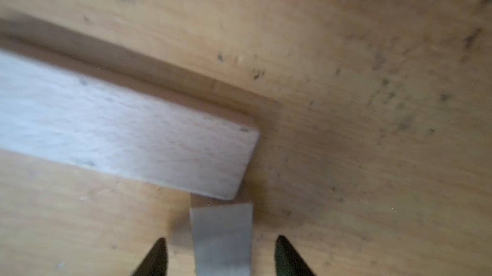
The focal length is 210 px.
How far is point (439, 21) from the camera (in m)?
0.075
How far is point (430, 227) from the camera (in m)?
0.111
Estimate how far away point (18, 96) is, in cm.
6.1
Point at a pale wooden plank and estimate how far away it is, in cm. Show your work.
Position in the image: (38, 104)
Opposite edges: (82, 166), (104, 70)
Size in the image = √((104 - 82)² + (166 - 70)²) = 98 px
True size ≈ 3.0 cm
Depth = focal length × true size / size in the image = 210 × 3.0 / 98 = 6.4 cm
